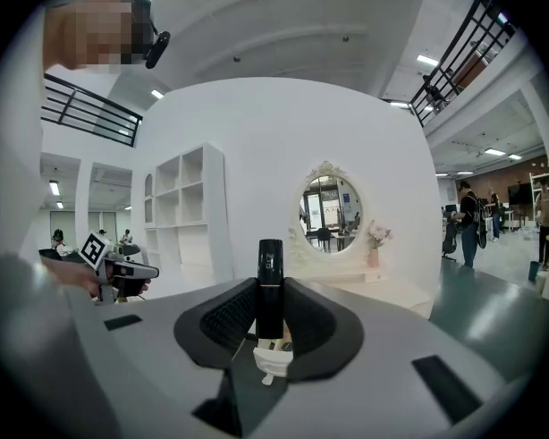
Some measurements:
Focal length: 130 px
Depth reading at the spot at <274, 120>? Answer: 978mm
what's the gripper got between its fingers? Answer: a black tube with a thin gold-looking band
The spot at <306, 259> and the dark makeup tube at <269, 285>: which one is nearer to the camera? Answer: The dark makeup tube at <269, 285>
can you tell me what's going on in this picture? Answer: a gripper holds a dark tube in front of a curved white wall with a shelf unit, an ornate mirror and a vase of flowers, while people stand around in a big indoor space.
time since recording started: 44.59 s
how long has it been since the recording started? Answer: 44.59 s
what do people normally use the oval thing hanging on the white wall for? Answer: looking at their reflection
Which lies at a shorter distance from the camera: the spot at <350, 282> or the spot at <208, 146>? Answer: The spot at <350, 282>
Check whether the distance from the camera to the spot at <299, 139> is below 2200mm. Answer: Yep
